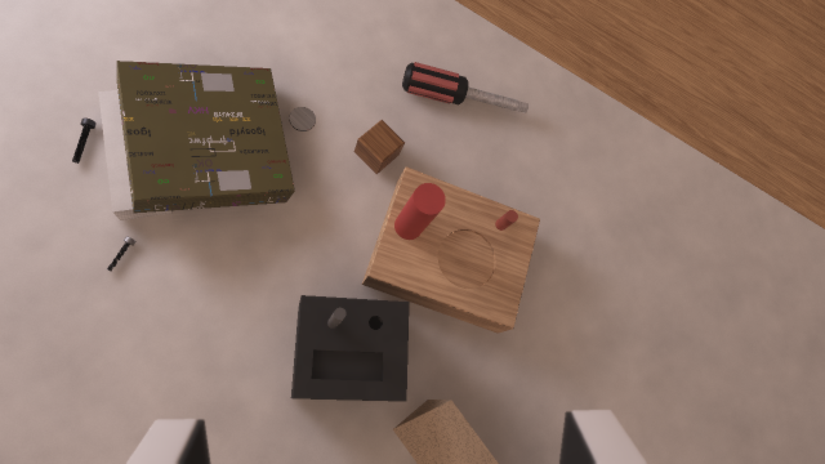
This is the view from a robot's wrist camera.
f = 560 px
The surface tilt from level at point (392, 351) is 0 degrees.
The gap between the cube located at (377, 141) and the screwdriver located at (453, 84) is 4.3 centimetres.
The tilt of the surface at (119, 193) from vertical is 90 degrees.
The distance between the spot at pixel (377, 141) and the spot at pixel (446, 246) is 9.9 centimetres.
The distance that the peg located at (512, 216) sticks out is 2.2 centimetres.
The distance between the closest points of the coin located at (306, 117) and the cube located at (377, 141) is 3.8 centimetres.
